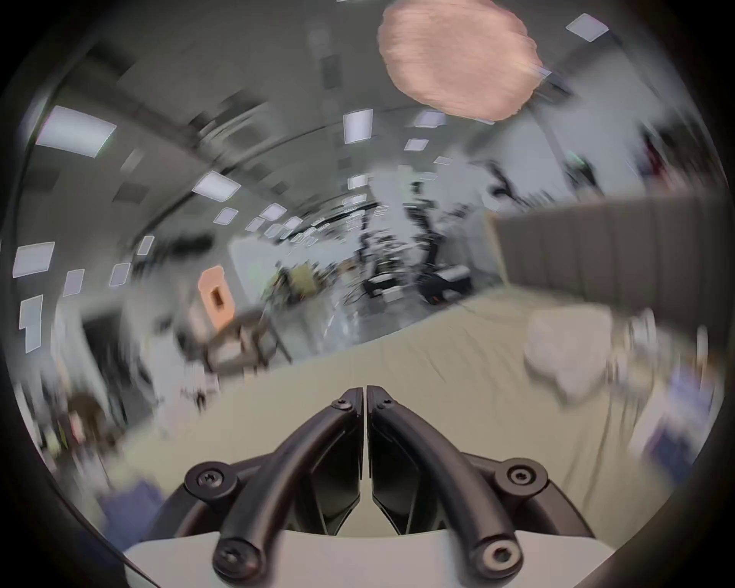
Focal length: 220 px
Looking through the camera, the surface at column 339, row 102 is about 4.23 metres away.
The picture puts the surface at column 311, row 322 at a depth of 4.19 metres.
The estimated distance from the surface at column 498, row 413 to the surface at column 311, row 322 is 4.09 metres.
The surface at column 418, row 287 lies at roughly 2.64 metres from the camera.
From the viewpoint of this photo, the surface at column 226, row 237 is 6.25 metres away.
Between the surface at column 364, row 206 and the surface at column 238, row 296, the object deeper in the scene is the surface at column 364, row 206.
In this image, the depth of the surface at column 498, row 413 is roughly 0.36 metres.
A straight line from the surface at column 339, row 102 to the surface at column 226, row 237 would be 5.50 metres long.
